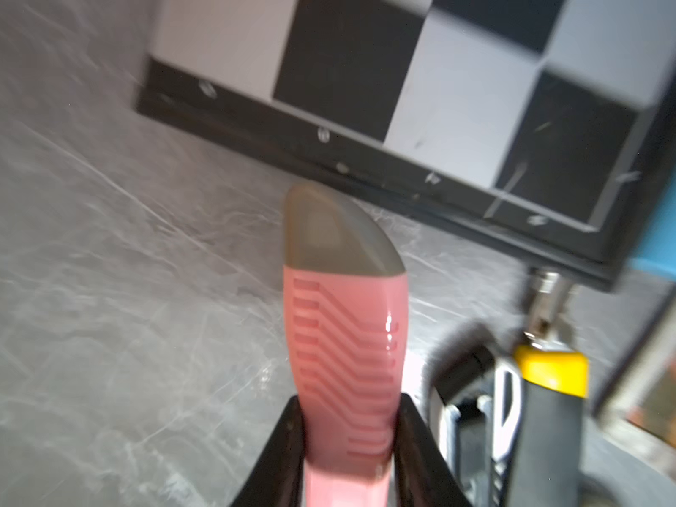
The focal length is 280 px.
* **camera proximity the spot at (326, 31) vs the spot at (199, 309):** The spot at (326, 31)
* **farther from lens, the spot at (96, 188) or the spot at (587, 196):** The spot at (96, 188)
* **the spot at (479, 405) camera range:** 12.3 cm
